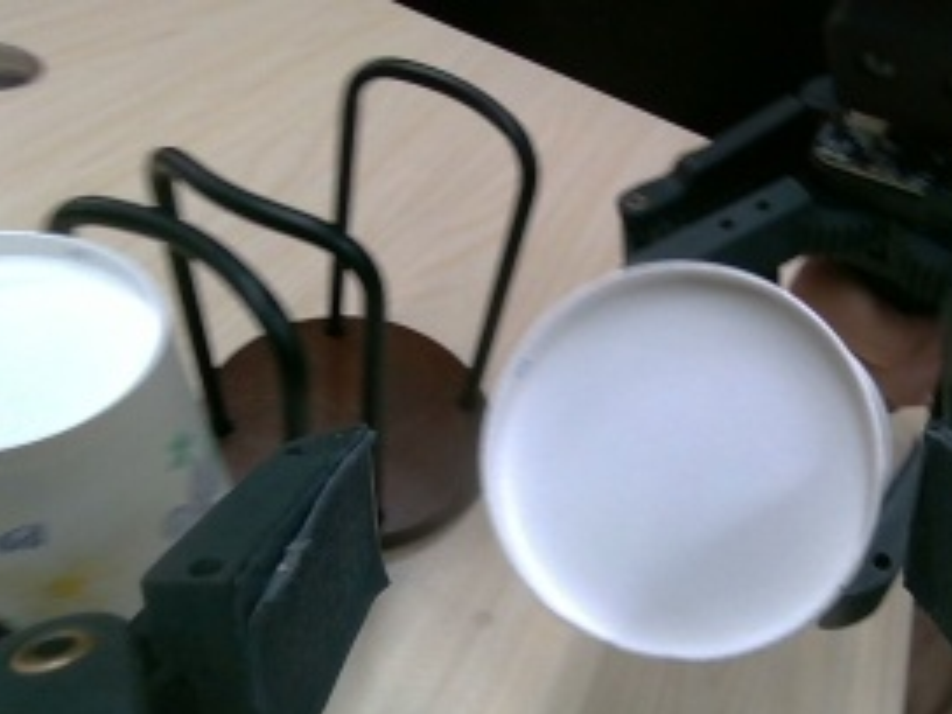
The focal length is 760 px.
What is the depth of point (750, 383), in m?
0.10
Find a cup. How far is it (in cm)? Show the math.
Pixel: (687, 432)
Edge pixels: (494, 397), (872, 523)
Size in the image = √((872 − 494)² + (523 − 397)²) = 398 px
Physical size ≈ 5.3 cm
Depth = focal length × physical size / size in the image = 760 × 5.3 / 398 = 10.1 cm
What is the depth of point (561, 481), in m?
0.11
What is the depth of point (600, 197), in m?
0.44
